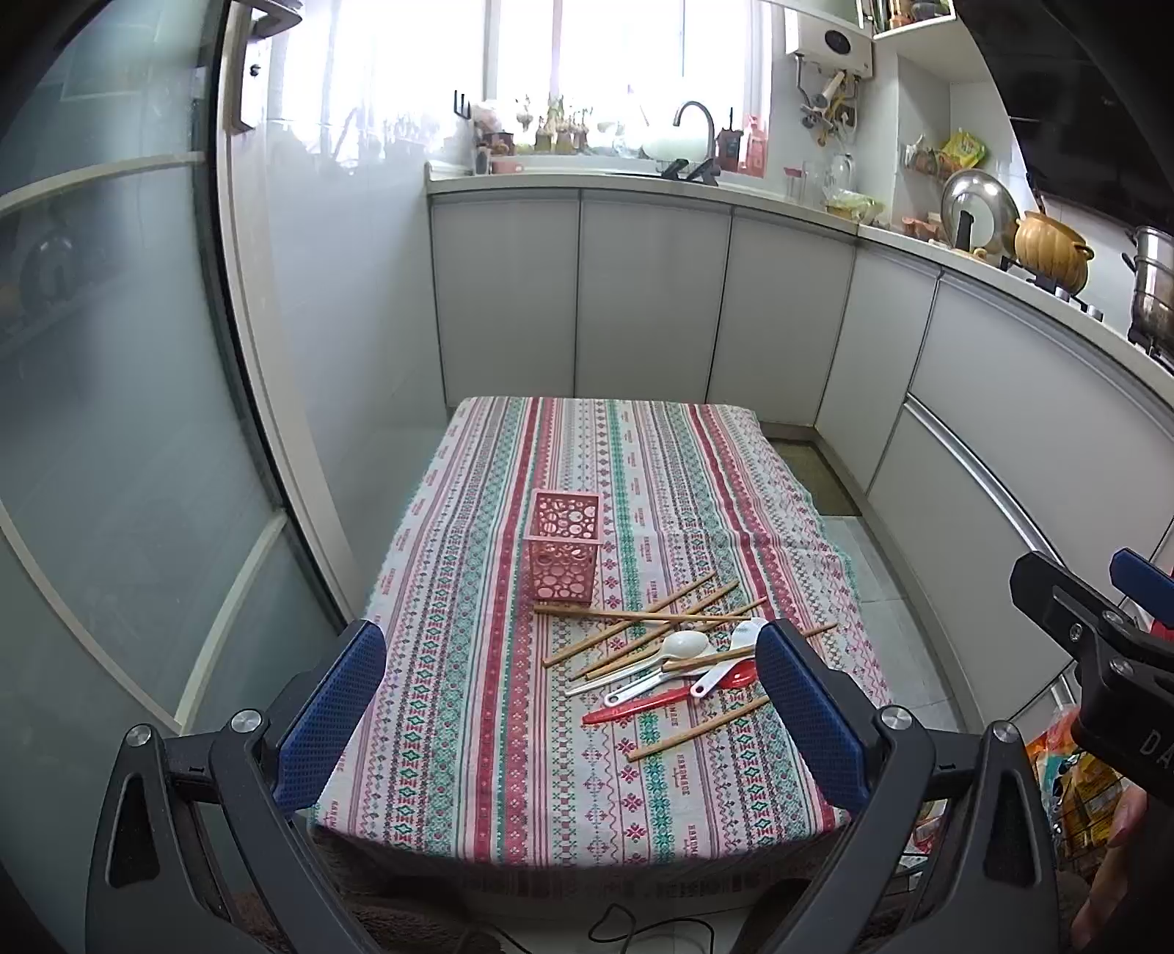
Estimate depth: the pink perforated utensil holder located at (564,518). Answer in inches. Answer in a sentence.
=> The pink perforated utensil holder located at (564,518) has a depth from the camera of 20 inches.
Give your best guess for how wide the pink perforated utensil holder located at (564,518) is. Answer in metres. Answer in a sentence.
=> The pink perforated utensil holder located at (564,518) is roughly 0.07 metres across.
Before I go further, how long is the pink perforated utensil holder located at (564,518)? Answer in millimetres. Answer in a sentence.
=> The object referred to as the pink perforated utensil holder located at (564,518) is roughly 122 millimetres long.
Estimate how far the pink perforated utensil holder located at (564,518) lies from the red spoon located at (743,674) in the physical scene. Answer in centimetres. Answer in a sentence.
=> The segment joining the red spoon located at (743,674) and the pink perforated utensil holder located at (564,518) has a length of 26 centimetres.
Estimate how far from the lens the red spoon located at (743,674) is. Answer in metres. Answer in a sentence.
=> The distance from the camera to the red spoon located at (743,674) is 0.42 metres.
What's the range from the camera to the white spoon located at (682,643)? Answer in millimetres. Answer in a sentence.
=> The white spoon located at (682,643) has a depth from the camera of 441 millimetres.
